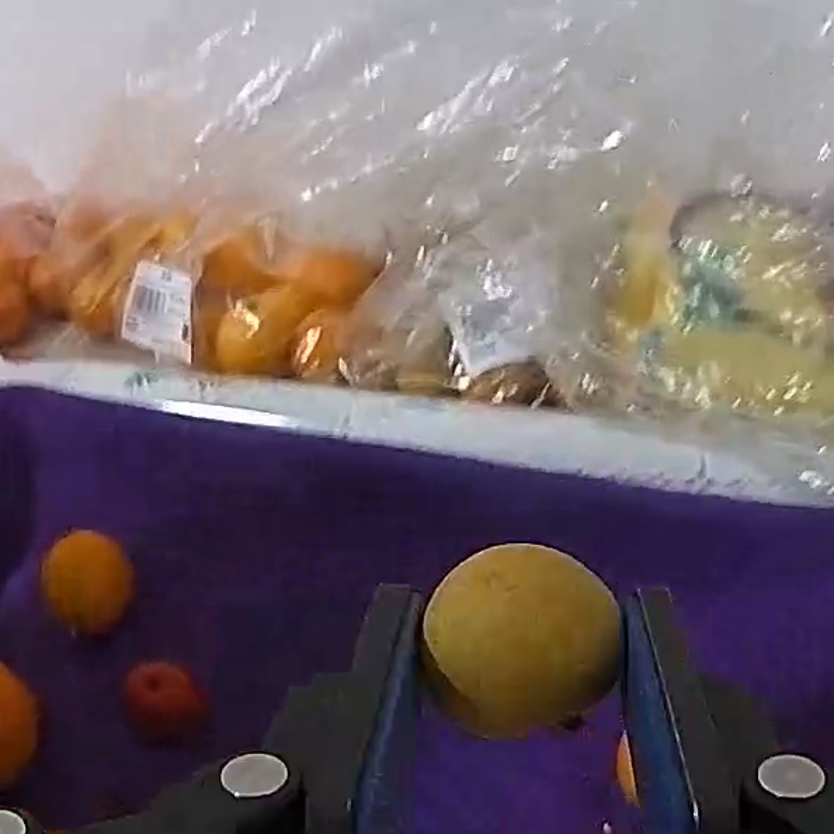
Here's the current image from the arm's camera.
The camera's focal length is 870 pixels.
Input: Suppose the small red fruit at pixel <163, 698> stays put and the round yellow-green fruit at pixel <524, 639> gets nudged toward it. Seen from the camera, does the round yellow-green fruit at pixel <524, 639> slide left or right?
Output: left
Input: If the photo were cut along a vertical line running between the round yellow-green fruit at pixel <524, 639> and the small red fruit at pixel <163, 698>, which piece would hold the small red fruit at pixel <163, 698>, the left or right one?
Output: left
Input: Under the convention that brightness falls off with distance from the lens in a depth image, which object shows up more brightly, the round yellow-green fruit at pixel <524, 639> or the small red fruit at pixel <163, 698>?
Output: the round yellow-green fruit
